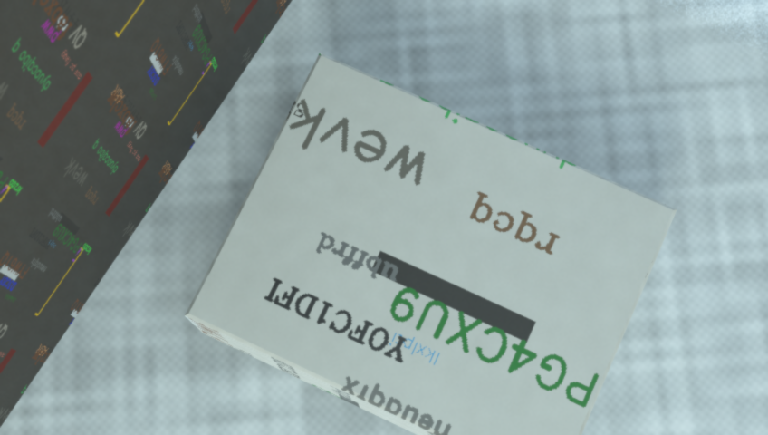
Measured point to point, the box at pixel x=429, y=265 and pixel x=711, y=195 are 8.2 cm apart.
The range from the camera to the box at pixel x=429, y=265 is 27.3 cm.
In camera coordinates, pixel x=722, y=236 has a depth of 30.3 cm.
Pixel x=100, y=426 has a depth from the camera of 29.3 cm.
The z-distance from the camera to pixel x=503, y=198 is 27.7 cm.
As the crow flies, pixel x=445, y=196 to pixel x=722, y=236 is 7.7 cm.
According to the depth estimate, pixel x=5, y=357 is 27.1 cm from the camera.
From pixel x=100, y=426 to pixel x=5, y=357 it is 3.4 cm.
